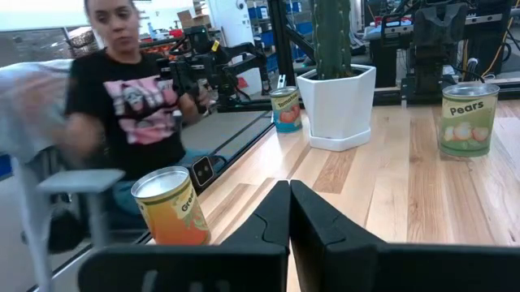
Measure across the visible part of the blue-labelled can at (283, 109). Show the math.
Actual size: about 6.3 cm
Edges: (273, 111), (299, 108)
Size in pixels = sqrt((299 - 273)^2 + (111 - 108)^2) = 26 px
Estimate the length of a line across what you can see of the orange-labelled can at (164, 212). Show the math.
Actual size: about 6.1 cm
Edges: (145, 219), (197, 201)
Size in pixels = sqrt((197 - 145)^2 + (219 - 201)^2) = 55 px
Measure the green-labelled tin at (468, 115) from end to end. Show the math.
Actual size: about 11.1 cm
Edges: (465, 155), (471, 83)
Size in pixels = sqrt((471 - 465)^2 + (155 - 83)^2) = 72 px
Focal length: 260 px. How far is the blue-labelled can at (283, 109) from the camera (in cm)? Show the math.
Depth = focal length * actual size / size in pixels = 260 * 6.3 / 26 = 63.0 cm
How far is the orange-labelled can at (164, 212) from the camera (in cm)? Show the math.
Depth = focal length * actual size / size in pixels = 260 * 6.1 / 55 = 28.8 cm
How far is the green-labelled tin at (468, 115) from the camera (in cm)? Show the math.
Depth = focal length * actual size / size in pixels = 260 * 11.1 / 72 = 40.1 cm
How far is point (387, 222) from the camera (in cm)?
31.6
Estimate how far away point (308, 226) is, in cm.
7.1
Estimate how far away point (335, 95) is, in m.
0.460
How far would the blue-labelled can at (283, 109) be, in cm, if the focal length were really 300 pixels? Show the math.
Depth = focal length * actual size / size in pixels = 300 * 6.3 / 26 = 72.7 cm
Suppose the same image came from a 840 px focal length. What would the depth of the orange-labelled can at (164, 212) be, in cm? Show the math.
Depth = focal length * actual size / size in pixels = 840 * 6.1 / 55 = 93.2 cm
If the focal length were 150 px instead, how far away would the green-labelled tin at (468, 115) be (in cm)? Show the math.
Depth = focal length * actual size / size in pixels = 150 * 11.1 / 72 = 23.1 cm
